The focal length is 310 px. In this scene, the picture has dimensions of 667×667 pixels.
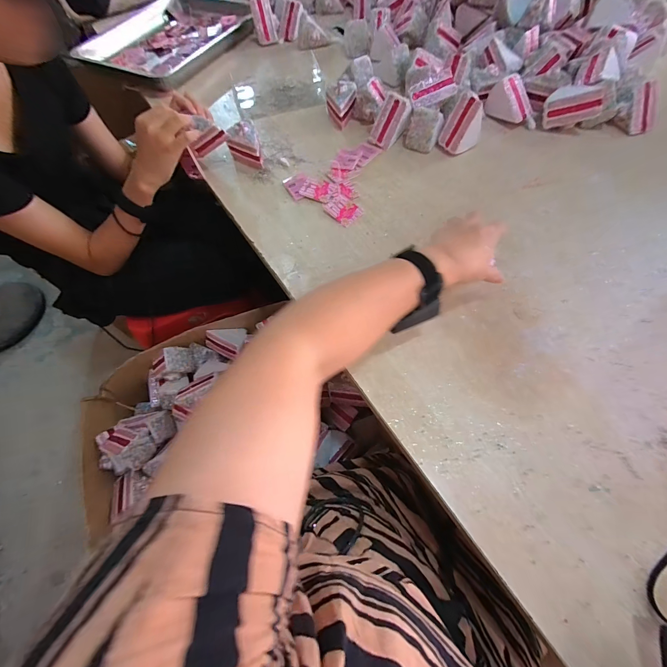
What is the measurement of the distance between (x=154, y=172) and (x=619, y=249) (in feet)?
2.51

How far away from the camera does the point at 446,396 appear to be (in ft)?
1.31

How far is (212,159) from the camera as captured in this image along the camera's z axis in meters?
0.65

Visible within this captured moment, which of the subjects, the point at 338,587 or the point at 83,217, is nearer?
the point at 338,587

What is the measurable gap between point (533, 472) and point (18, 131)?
2.924 feet

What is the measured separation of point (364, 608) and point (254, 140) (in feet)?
2.29

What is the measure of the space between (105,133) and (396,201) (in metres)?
0.66

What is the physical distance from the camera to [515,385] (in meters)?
0.40

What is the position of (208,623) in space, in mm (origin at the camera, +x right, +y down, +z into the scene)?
(-42, 99, 106)

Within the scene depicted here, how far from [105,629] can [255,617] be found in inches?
1.95

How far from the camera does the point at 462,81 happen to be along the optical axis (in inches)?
25.04

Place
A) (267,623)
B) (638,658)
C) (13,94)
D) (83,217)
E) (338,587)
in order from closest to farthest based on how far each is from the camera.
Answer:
(267,623) < (338,587) < (638,658) < (13,94) < (83,217)

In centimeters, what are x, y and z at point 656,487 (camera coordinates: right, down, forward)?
(35.0, 16.7, 33.7)

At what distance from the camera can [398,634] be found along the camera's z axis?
0.625 ft

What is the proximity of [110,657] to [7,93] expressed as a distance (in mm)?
755

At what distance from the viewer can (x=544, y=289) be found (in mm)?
467

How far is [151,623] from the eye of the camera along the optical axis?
9.8cm

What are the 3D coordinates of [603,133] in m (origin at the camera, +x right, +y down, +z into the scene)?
(0.540, -0.400, 0.623)

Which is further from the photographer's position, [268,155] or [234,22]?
[234,22]

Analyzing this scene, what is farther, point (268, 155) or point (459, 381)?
point (268, 155)

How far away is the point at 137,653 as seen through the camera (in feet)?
0.30

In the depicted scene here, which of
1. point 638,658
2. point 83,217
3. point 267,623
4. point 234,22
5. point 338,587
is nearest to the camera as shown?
point 267,623

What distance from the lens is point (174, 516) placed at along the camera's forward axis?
0.419 ft
